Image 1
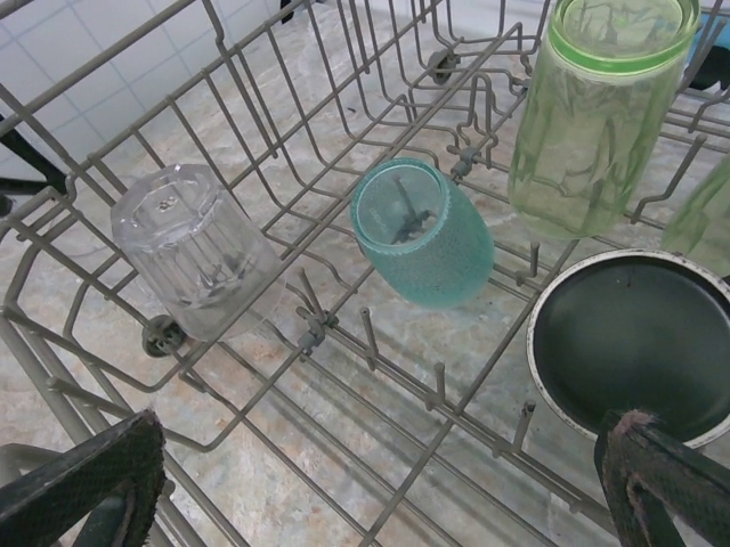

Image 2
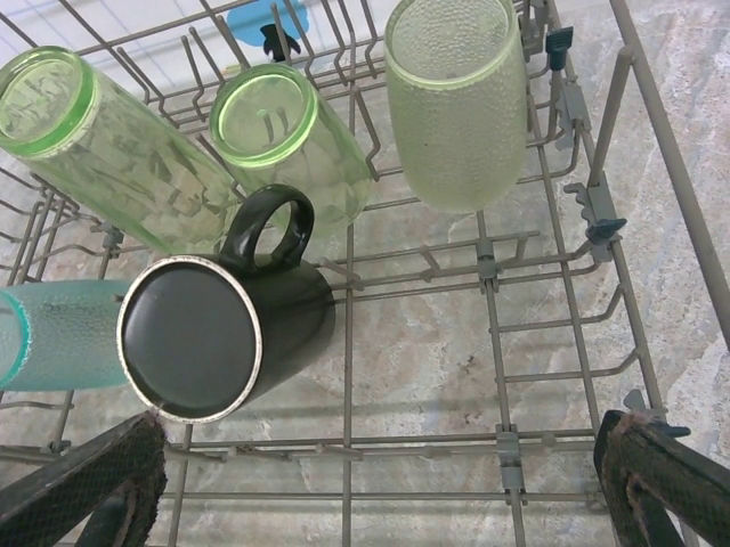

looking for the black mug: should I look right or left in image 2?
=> left
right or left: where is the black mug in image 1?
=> right
